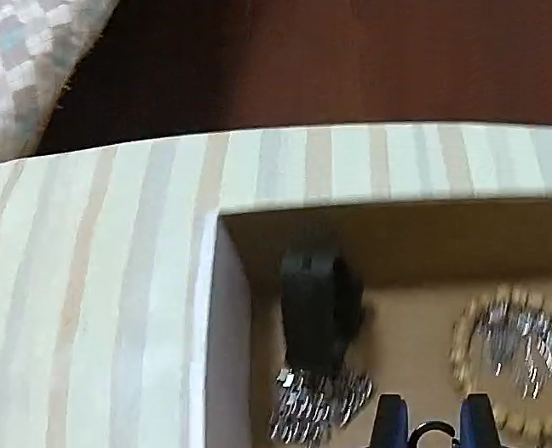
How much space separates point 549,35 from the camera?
1042 mm

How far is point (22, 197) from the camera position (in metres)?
0.337

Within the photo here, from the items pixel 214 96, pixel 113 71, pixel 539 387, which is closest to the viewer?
pixel 539 387

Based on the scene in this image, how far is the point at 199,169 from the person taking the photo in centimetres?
32.2

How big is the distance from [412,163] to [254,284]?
0.121m

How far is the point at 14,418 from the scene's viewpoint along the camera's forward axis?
250 millimetres

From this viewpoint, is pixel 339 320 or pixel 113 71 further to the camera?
pixel 113 71

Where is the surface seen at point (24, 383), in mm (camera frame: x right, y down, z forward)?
(-147, 82, 261)

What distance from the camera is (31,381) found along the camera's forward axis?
0.261 m

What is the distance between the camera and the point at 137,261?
0.958ft

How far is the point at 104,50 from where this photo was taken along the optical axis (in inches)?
47.22

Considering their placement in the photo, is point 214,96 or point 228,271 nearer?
point 228,271

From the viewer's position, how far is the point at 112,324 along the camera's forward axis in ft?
0.892

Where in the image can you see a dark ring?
(430, 447)

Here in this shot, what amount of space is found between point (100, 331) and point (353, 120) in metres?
0.755

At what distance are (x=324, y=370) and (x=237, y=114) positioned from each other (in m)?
0.838

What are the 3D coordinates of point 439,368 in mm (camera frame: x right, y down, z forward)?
(75, 68, 229)

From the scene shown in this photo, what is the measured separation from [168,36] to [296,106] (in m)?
0.432
